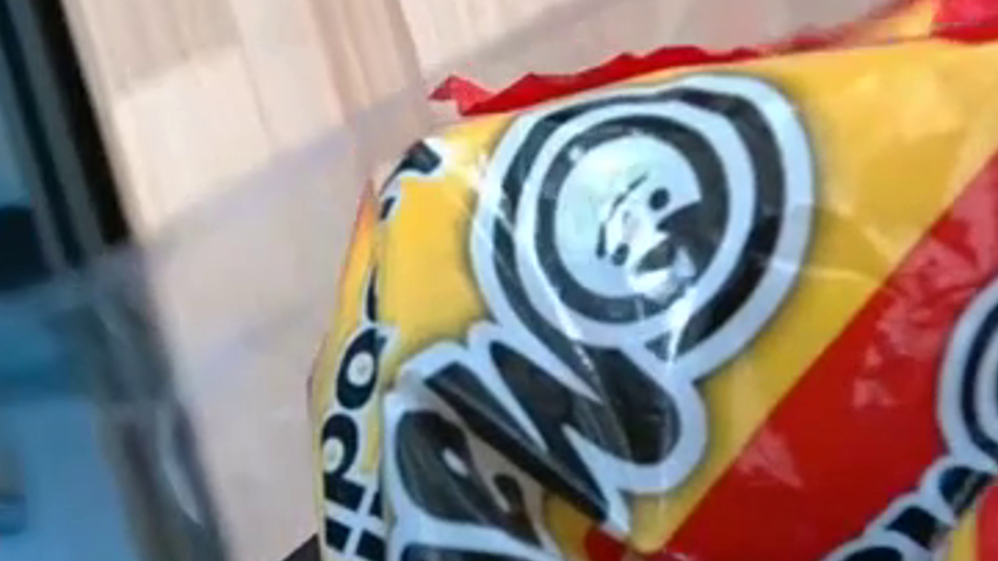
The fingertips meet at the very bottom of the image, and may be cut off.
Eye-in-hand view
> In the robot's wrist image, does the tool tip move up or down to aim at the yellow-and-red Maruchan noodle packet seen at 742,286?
up
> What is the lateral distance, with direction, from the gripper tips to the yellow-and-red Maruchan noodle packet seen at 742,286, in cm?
right 1.0 cm
